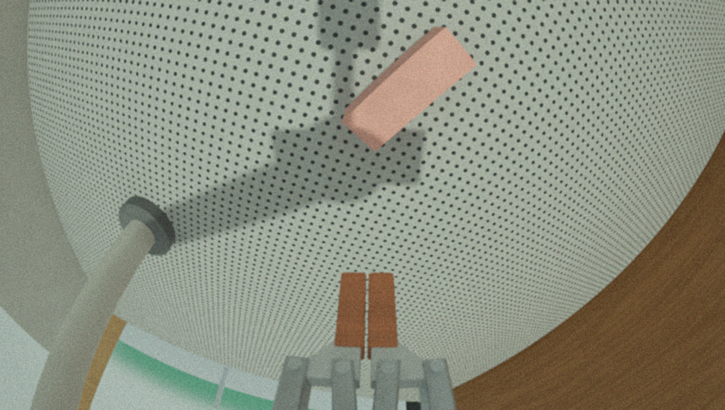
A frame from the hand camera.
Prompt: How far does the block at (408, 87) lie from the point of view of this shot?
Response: Roughly 17.1cm.

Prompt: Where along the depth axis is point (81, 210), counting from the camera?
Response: 29.6cm.

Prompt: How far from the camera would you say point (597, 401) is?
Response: Its depth is about 27.7cm.

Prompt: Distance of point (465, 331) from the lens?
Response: About 42.6cm.

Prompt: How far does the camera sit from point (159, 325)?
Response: 50.7cm from the camera.

